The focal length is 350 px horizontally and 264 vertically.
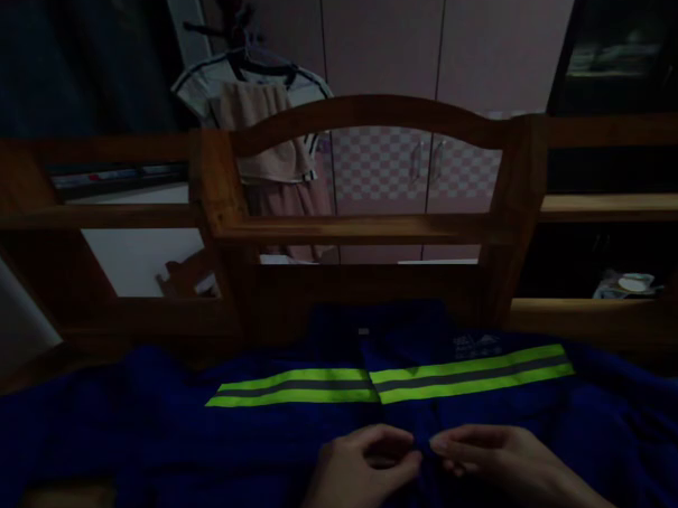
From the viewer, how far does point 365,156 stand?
1.559 metres

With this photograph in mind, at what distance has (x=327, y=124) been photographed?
467 millimetres

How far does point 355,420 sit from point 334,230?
0.973 ft

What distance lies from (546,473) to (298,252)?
131.5cm

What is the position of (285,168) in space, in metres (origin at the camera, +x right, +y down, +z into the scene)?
(-0.185, -0.387, 1.325)

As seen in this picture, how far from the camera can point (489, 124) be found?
44.7cm

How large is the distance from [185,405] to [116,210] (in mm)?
370

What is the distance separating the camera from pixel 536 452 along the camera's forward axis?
9.77 inches

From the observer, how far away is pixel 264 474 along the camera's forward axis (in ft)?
0.887

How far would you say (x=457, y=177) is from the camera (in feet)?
5.096

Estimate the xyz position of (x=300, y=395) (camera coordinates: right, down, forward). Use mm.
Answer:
(-46, 223, 384)

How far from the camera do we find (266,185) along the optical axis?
4.548 ft

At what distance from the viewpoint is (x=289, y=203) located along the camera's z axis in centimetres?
143.7

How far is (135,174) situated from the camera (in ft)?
3.795

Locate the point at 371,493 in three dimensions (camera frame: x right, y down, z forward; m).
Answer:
(0.025, 0.245, 0.230)
